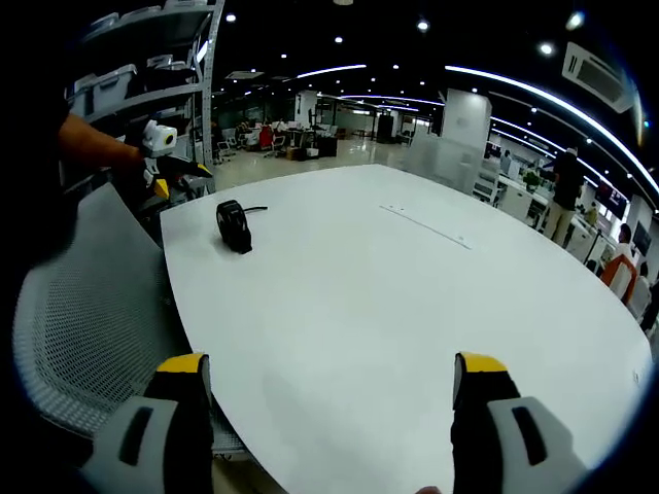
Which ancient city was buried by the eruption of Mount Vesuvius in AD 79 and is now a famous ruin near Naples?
Pompeii
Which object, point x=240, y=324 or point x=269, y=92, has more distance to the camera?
Point x=269, y=92
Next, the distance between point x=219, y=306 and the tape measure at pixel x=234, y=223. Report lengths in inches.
6.3 in
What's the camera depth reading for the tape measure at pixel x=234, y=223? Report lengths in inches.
14.7 in
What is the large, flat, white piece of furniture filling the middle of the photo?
It is a table.
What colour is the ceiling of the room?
The ceiling is black.
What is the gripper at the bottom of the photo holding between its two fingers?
Nothing
